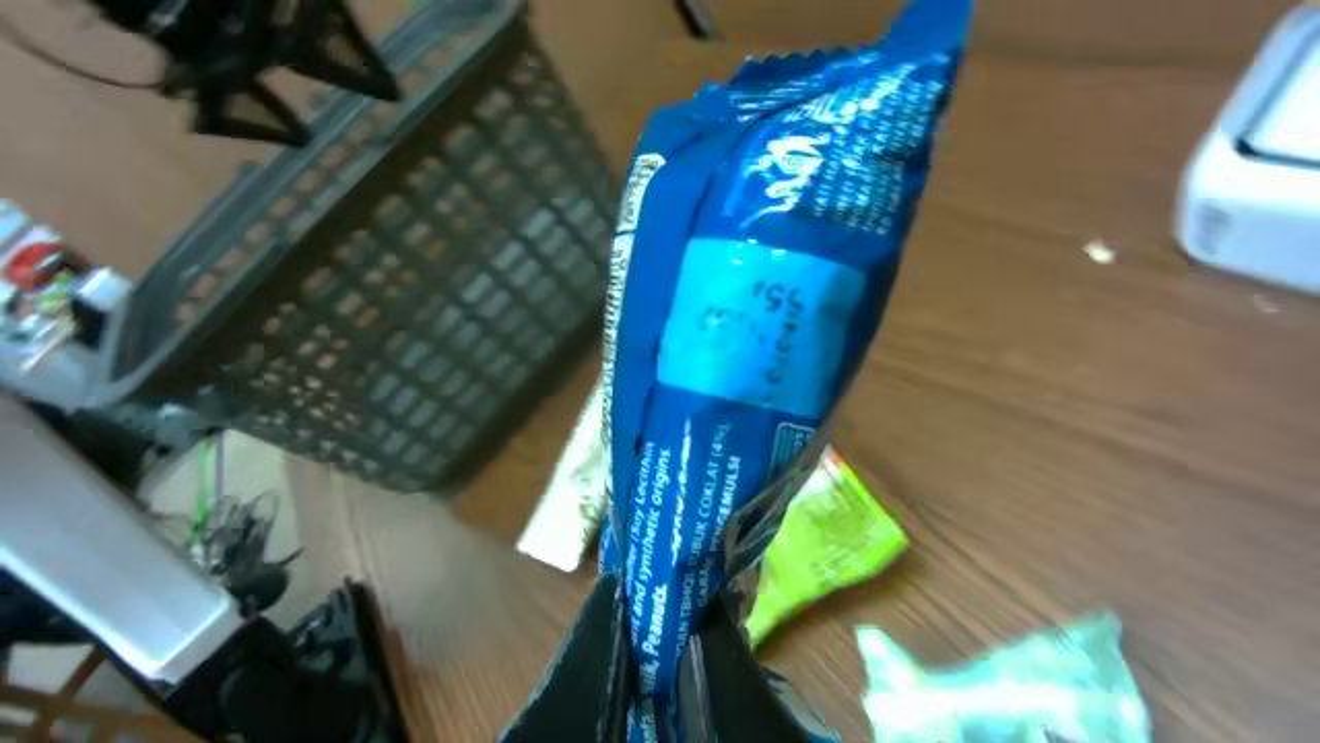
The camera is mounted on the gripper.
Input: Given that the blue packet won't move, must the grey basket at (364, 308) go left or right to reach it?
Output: Right
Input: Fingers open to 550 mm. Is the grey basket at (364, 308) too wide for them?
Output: Nope
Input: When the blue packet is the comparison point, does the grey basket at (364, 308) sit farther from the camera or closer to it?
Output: Farther
